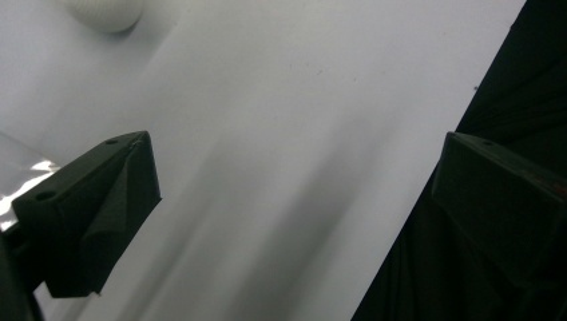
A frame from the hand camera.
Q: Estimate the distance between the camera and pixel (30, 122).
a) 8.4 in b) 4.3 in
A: b
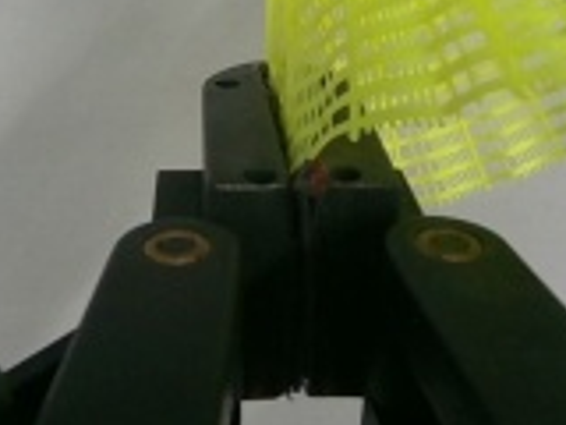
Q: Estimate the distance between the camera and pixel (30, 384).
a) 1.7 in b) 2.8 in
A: b
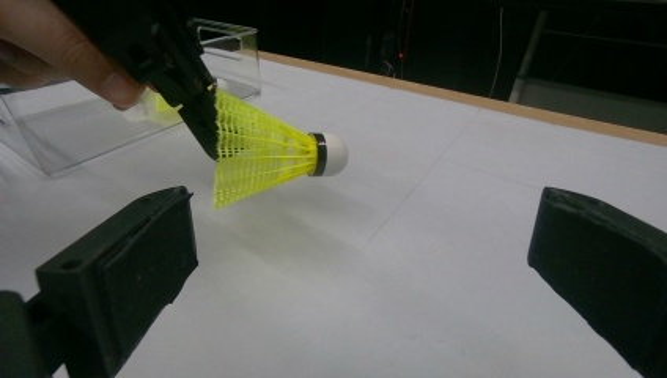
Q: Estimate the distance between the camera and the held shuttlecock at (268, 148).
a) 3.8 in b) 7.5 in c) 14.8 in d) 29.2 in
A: b
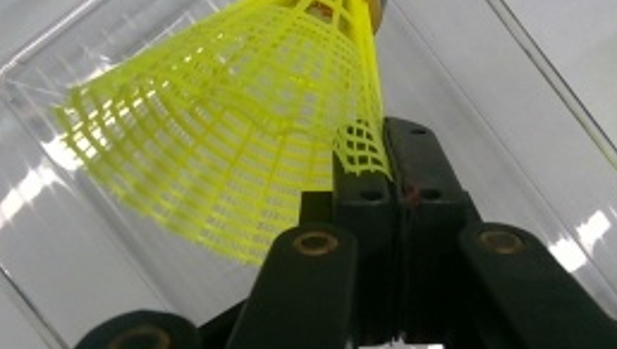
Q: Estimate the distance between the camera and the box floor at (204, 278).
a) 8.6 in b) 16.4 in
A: a
